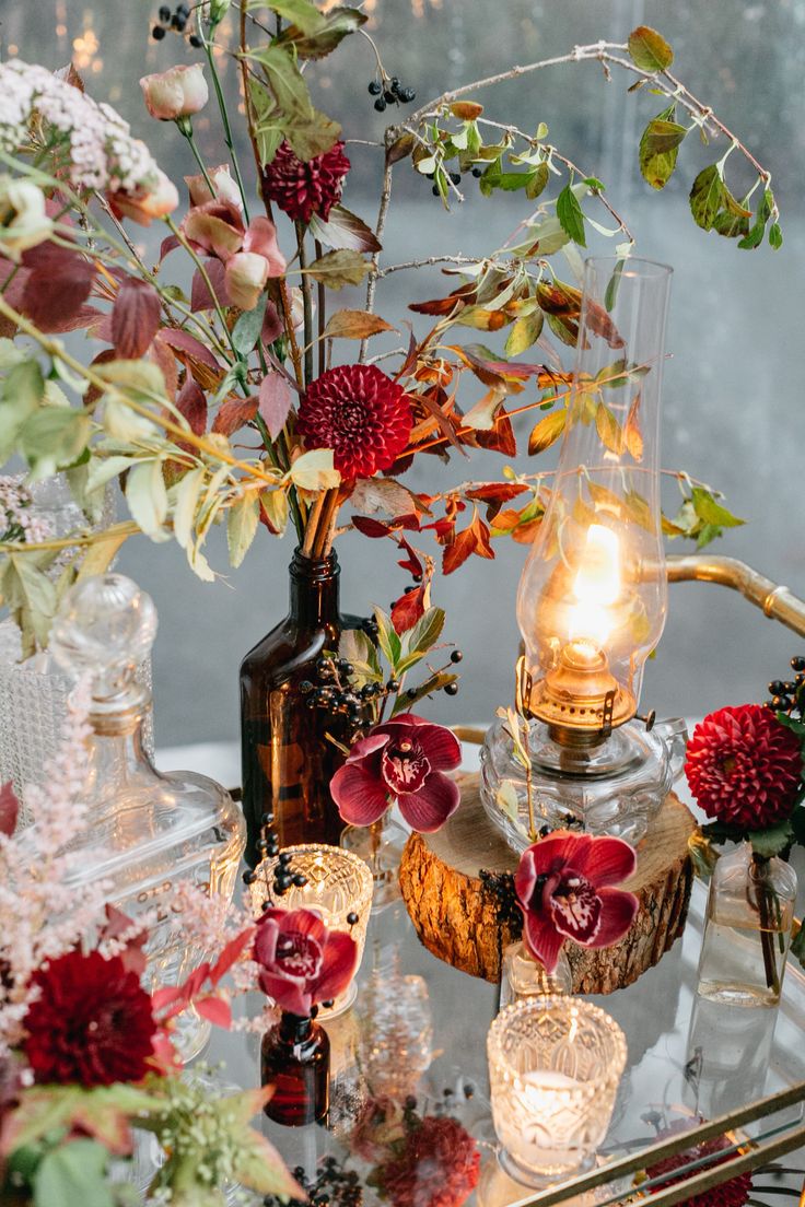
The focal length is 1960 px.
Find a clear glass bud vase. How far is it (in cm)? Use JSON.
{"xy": [747, 929], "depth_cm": 108.3}
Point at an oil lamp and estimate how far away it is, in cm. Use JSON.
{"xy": [593, 588], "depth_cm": 108.4}
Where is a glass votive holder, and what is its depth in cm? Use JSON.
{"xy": [551, 1084], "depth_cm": 94.8}
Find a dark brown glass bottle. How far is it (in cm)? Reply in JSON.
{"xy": [291, 718], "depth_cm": 109.5}
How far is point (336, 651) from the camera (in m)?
1.098
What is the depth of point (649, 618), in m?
1.095
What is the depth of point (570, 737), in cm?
109.7
